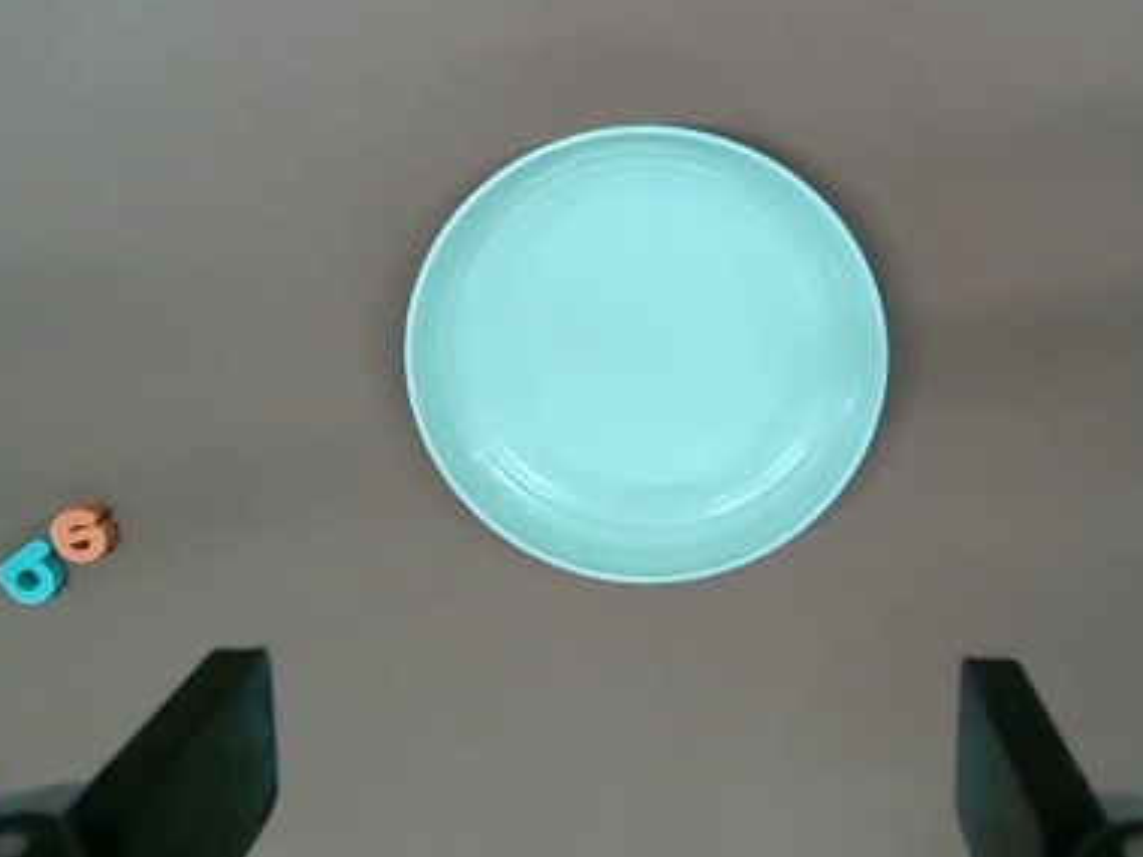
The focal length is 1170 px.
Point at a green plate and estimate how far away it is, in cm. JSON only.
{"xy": [646, 351], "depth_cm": 50.2}
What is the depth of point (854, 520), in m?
0.52
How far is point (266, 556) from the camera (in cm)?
53.2
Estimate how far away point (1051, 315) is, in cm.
49.9
